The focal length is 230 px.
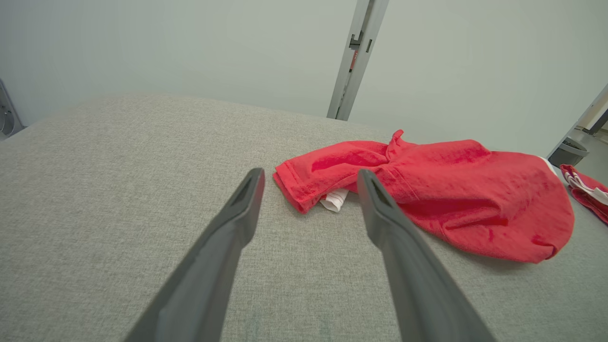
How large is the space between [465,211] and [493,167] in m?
0.061

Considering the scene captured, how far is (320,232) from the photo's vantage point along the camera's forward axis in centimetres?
22.0

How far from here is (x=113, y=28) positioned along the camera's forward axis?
21.88 inches

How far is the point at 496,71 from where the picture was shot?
713mm

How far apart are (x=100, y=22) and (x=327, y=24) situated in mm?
584

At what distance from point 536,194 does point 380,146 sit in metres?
0.176

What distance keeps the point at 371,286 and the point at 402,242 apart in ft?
0.479

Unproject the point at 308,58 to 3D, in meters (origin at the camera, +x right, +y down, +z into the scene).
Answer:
(0.012, -0.323, 0.645)

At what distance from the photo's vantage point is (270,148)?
1.017ft

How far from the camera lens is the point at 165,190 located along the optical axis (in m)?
0.222

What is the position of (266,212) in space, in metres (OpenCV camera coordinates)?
(-0.036, 0.040, 0.224)

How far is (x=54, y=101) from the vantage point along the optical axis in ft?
2.115

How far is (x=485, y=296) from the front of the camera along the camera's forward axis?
0.204m

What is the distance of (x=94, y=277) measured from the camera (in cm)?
15.5

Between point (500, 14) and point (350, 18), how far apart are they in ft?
1.444

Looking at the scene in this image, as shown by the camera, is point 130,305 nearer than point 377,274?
Yes

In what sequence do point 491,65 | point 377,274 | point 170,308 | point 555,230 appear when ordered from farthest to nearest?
point 491,65 > point 555,230 > point 377,274 > point 170,308

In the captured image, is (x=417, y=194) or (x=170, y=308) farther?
(x=417, y=194)

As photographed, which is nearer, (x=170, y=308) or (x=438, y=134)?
(x=170, y=308)

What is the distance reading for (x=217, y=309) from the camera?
0.208 feet

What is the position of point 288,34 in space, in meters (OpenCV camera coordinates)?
(-0.042, -0.368, 0.605)

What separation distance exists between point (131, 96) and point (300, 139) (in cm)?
29.9

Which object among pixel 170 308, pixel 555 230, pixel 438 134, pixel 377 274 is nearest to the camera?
pixel 170 308
